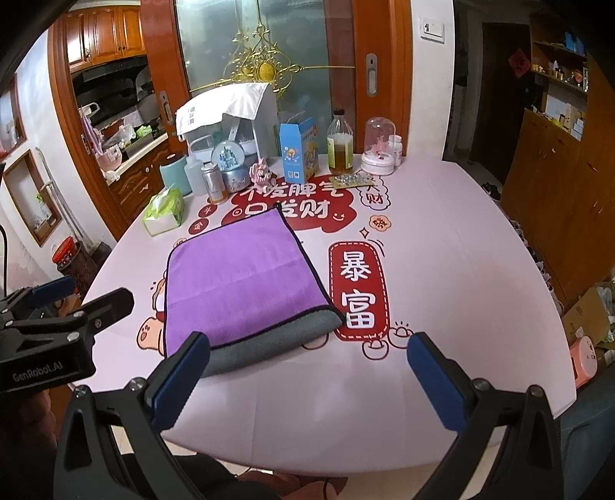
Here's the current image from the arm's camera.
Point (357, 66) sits 55.6 centimetres from the camera.
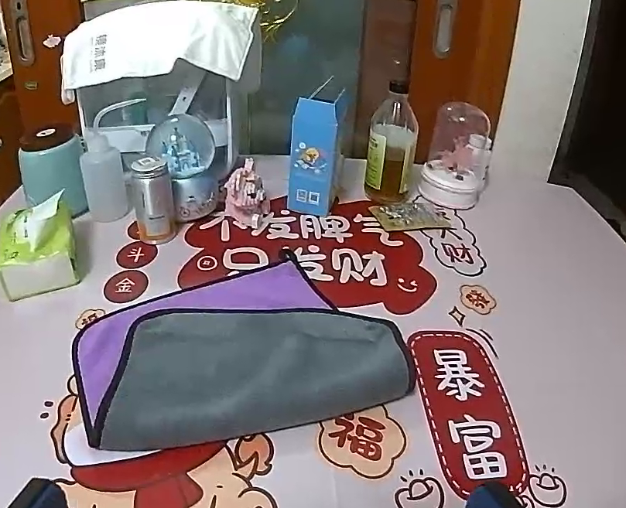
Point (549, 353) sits 51.8 centimetres from the camera.
